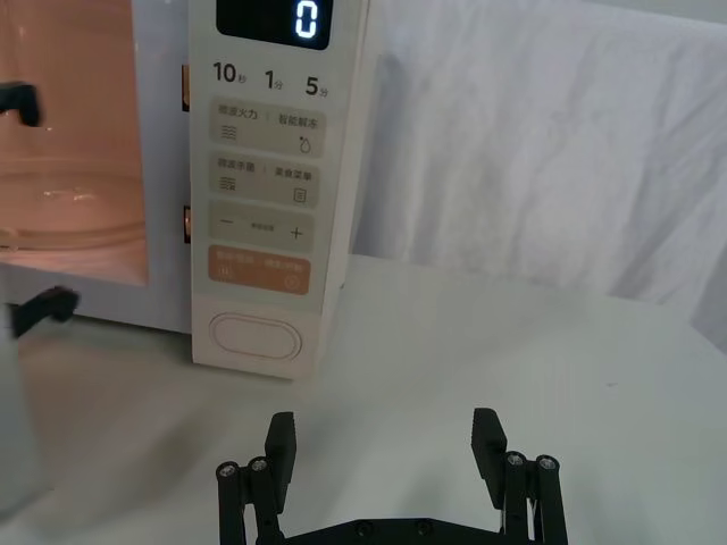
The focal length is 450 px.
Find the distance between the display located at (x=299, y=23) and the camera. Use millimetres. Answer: Maybe 200 mm.
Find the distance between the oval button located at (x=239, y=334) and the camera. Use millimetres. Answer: Maybe 273 mm.
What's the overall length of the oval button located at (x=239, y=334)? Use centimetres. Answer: Somewhere around 5.6 cm.
